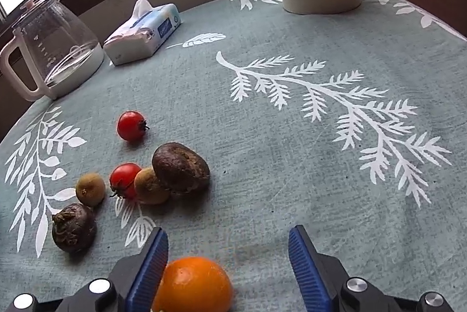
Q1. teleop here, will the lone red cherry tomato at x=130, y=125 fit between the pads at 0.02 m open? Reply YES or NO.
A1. NO

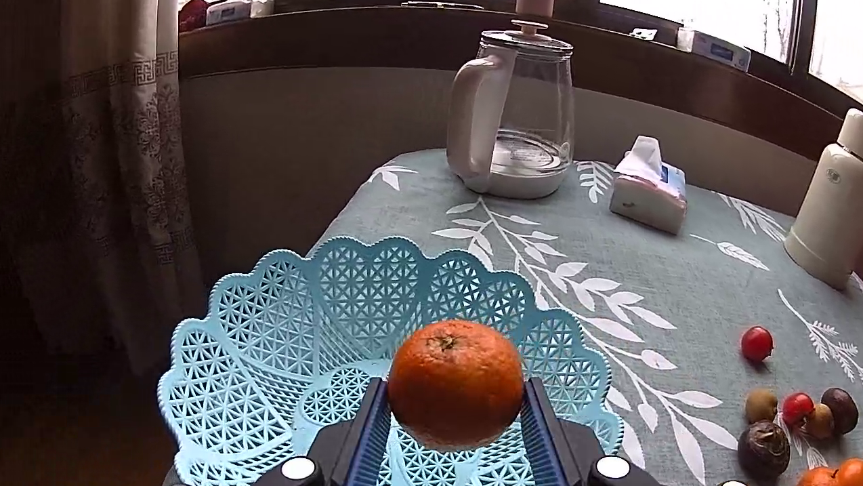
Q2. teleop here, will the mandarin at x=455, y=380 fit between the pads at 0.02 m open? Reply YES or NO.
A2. NO

